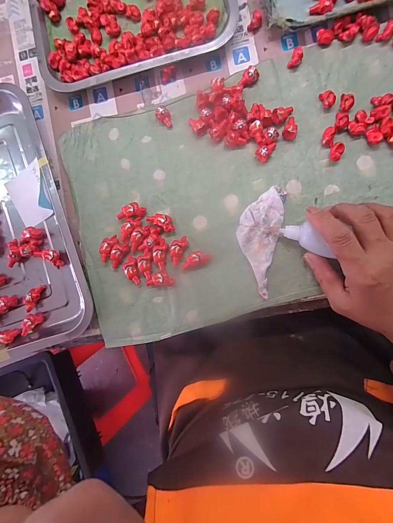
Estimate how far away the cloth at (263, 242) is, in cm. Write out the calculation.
Edges: (279, 188), (259, 293)
Physical size ≈ 13.1 cm
Size in pixels = √((279 − 259)² + (293 − 188)²) = 107 px
Focal length ≈ 270 px
Distance = focal length × physical size ÷ size in pixels = 270 × 13.1 ÷ 107 = 33.1 cm
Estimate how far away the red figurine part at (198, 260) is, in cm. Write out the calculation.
Edges: (182, 267), (211, 256)
Physical size ≈ 3.9 cm
Size in pixels = √((211 − 182)² + (267 − 256)²) = 31 px
Distance = focal length × physical size ÷ size in pixels = 270 × 3.9 ÷ 31 = 34.0 cm
